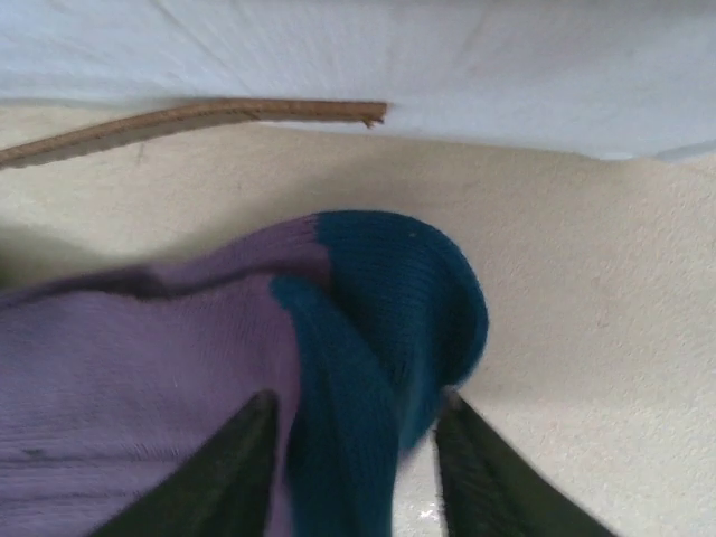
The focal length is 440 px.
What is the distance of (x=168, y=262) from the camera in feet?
0.425

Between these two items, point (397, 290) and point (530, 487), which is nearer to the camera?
point (530, 487)

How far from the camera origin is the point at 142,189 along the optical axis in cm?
12.9

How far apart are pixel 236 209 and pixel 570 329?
0.348ft

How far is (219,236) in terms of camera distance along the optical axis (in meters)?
0.130

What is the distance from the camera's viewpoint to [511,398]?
13.2 centimetres

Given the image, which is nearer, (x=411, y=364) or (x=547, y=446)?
(x=411, y=364)

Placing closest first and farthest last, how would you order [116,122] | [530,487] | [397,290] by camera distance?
[530,487], [397,290], [116,122]

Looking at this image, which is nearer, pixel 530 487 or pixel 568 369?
pixel 530 487

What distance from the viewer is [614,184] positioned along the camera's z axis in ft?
0.431

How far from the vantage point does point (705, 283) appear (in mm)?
132

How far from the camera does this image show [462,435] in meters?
0.077

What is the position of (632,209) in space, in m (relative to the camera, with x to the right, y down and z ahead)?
(0.083, -0.017, 0.132)

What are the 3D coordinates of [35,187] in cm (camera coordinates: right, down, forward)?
(-9.4, -2.3, 12.9)

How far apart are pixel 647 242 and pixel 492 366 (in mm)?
60

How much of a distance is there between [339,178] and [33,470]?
11.6cm

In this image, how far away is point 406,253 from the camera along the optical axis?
10.8 centimetres

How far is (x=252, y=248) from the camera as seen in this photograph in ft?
0.389

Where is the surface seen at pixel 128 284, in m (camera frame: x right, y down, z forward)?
(-0.066, 0.006, 0.128)

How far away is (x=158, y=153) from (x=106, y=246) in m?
0.031

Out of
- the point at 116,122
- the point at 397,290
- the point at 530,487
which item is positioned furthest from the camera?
the point at 116,122

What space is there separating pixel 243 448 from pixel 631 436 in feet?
0.396

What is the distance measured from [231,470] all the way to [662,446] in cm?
13.2
